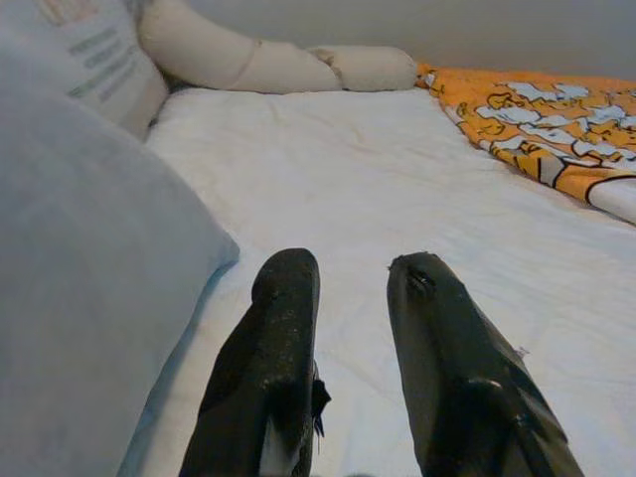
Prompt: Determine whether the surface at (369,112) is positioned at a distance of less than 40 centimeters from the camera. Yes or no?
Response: No

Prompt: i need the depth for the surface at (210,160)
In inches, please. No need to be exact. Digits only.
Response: 25

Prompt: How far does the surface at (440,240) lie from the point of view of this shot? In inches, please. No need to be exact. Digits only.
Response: 19

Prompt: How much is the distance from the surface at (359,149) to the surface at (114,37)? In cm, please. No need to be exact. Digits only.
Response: 43

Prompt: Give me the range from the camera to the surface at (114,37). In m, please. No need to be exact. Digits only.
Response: 0.64

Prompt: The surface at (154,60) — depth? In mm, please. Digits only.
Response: 885

